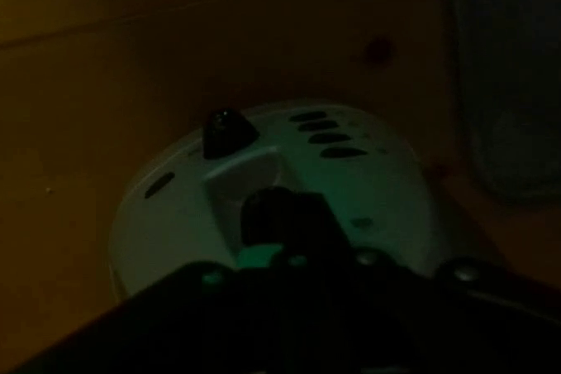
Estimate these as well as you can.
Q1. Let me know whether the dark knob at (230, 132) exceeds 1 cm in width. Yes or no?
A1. yes

